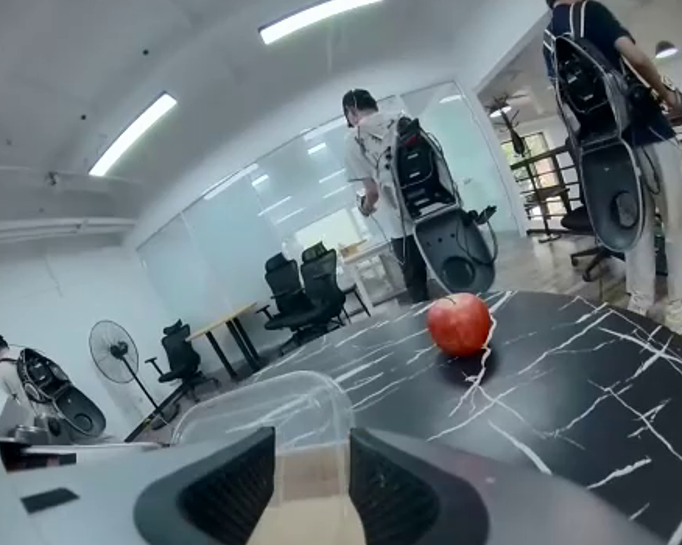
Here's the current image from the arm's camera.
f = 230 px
Of the spot at pixel 405,363 and the spot at pixel 168,411, the lower depth value goes to the spot at pixel 405,363.
Along the camera's viewing axis, the spot at pixel 425,352 is 0.3 m out.
From where the picture was taken, the apple at 461,324 is about 0.3 m away.
The apple at 461,324 and the spot at pixel 425,352 are 0.1 m apart.
The camera sees the spot at pixel 203,259 at a depth of 3.1 m.
The spot at pixel 418,334 lies at roughly 0.4 m from the camera.
The picture puts the spot at pixel 145,323 at a depth of 2.8 m.
Looking through the camera, the spot at pixel 508,173 is about 3.0 m away.
